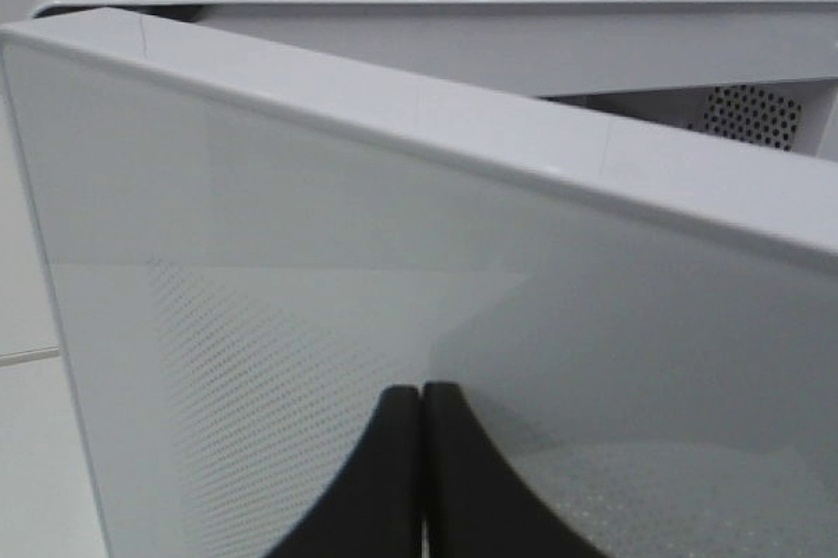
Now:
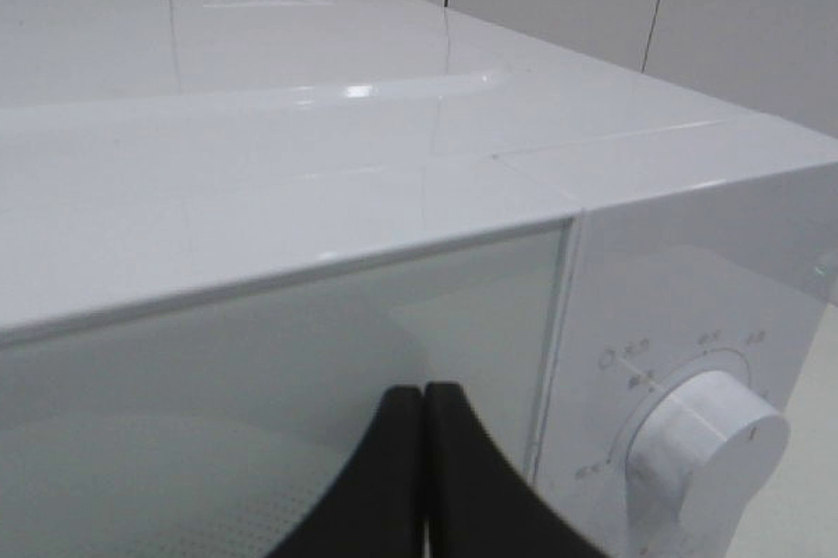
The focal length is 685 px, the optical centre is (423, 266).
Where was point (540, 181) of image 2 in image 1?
out of view
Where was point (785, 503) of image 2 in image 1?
out of view
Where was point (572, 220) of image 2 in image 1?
out of view
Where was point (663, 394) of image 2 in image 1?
out of view
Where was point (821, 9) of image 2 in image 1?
out of view
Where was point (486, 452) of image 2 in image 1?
on the gripper
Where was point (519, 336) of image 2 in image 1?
out of view
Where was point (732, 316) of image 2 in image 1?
out of view
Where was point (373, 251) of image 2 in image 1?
out of view
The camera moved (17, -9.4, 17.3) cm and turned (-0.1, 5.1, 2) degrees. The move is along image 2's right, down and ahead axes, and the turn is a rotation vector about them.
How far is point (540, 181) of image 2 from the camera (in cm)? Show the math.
Same point in image 1: out of view, so can't triangulate
Estimated depth ≈ 13.7 cm
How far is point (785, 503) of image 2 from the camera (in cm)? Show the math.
Same point in image 1: out of view, so can't triangulate
Estimated depth ≈ 40.2 cm
